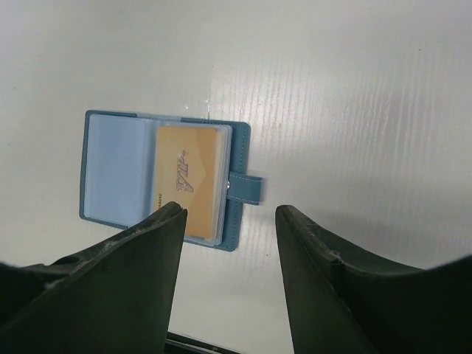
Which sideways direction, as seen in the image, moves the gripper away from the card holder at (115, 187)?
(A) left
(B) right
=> B
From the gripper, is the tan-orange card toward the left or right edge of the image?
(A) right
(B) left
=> B
